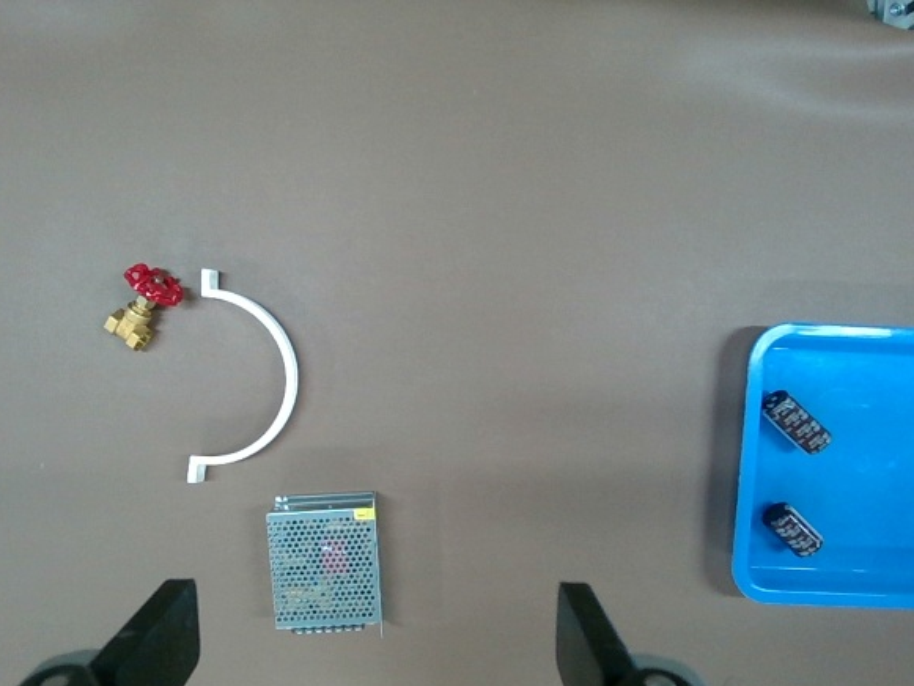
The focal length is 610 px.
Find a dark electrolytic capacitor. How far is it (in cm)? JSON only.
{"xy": [782, 409], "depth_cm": 56.0}
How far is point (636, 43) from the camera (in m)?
0.563
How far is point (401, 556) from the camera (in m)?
0.593
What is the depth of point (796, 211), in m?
0.576
